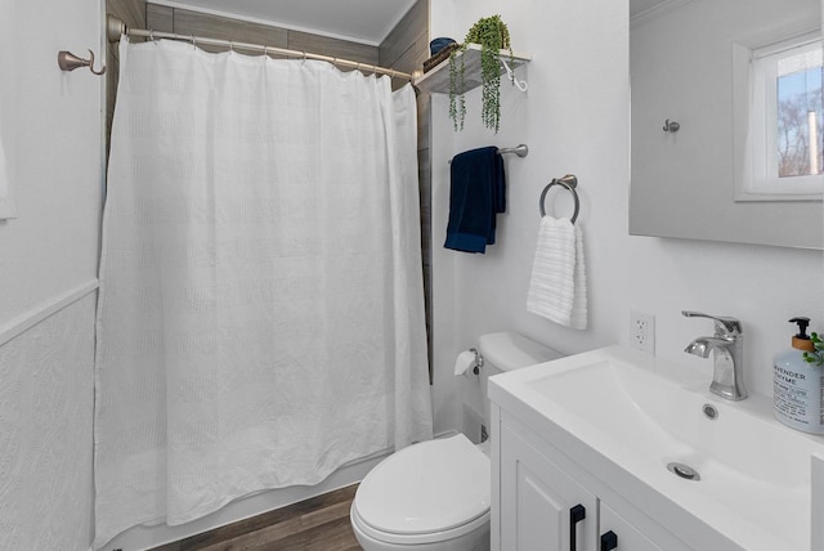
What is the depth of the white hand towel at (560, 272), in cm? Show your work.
Endpoints: (558, 218), (558, 325)
True span ~ 34.4 cm
Apparent span = 325 - 218 = 107 px
Focal length ~ 400 px
Depth = focal length * true span / apparent span = 400 * 34.4 / 107 = 128.6 cm
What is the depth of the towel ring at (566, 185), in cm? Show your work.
Endpoints: (572, 174), (572, 223)
True span ~ 16.0 cm
Apparent span = 223 - 174 = 49 px
Depth = focal length * true span / apparent span = 400 * 16.0 / 49 = 130.6 cm
